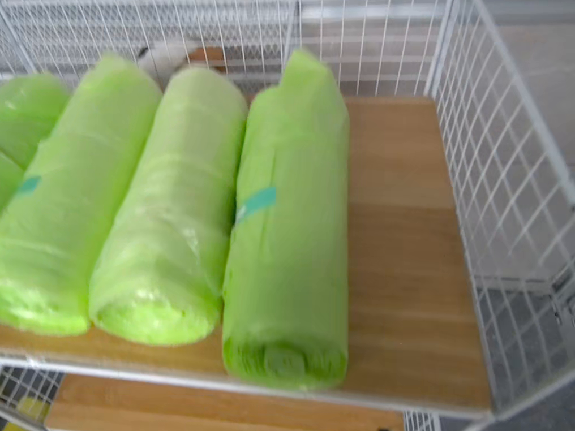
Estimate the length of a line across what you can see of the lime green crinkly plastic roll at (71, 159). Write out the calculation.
Physical span ≈ 13.9 cm
Opposite edges: (19, 328), (103, 58)
Apparent span = sqrt((103 - 19)^2 + (328 - 58)^2) = 283 px
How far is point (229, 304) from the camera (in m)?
0.14
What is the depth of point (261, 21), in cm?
35.8
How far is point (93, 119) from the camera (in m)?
0.19
